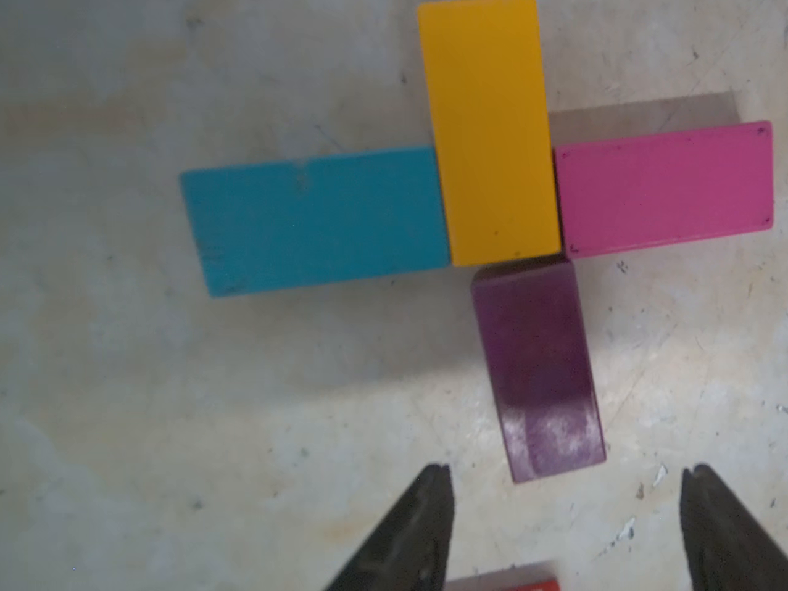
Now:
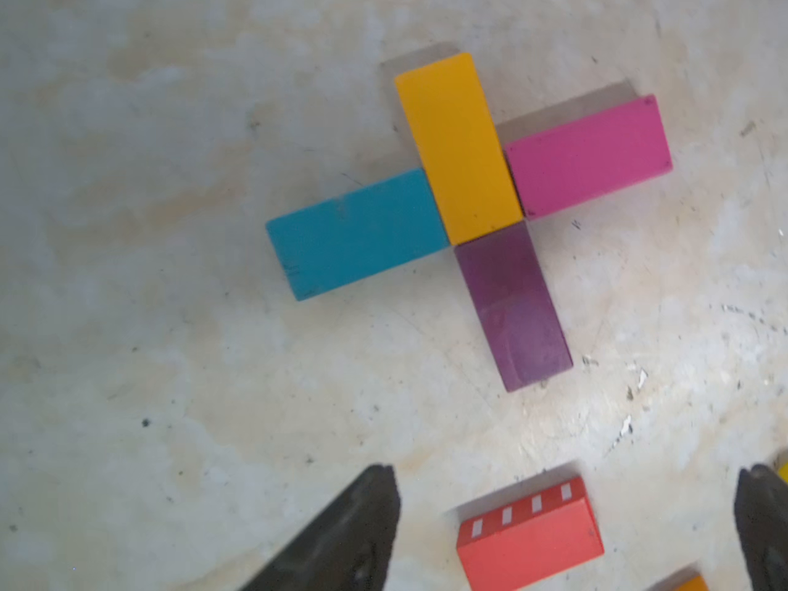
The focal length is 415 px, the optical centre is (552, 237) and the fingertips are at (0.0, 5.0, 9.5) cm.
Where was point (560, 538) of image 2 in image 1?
out of view
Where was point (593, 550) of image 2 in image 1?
out of view
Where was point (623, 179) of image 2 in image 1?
[705, 227]
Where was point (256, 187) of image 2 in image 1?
[181, 114]
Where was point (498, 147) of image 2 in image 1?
[548, 144]
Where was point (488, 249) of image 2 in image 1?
[517, 290]
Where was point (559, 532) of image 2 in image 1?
out of view
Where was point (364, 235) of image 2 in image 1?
[330, 225]
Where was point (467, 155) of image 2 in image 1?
[502, 145]
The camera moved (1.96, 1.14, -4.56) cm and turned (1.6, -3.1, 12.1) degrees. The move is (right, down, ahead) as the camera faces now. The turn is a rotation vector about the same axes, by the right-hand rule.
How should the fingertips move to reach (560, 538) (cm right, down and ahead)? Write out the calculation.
In image 1: out of view, so can't triangulate
Depth by eye ~ 17.1 cm
Right of the camera ~ 0.3 cm
Down from the camera ~ 11.6 cm
Offset = (right, down, depth) - fingertips = (0.3, 11.6, 17.1) - (0.0, 5.0, 9.5) = (0.3, 6.6, 7.6) cm
Between the fingers? no
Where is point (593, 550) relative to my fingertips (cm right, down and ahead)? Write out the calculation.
In image 1: out of view, so can't triangulate
Depth by eye ~ 17.3 cm
Right of the camera ~ 1.7 cm
Down from the camera ~ 12.2 cm
Offset = (right, down, depth) - fingertips = (1.7, 12.2, 17.3) - (0.0, 5.0, 9.5) = (1.7, 7.2, 7.8) cm
Between the fingers? no
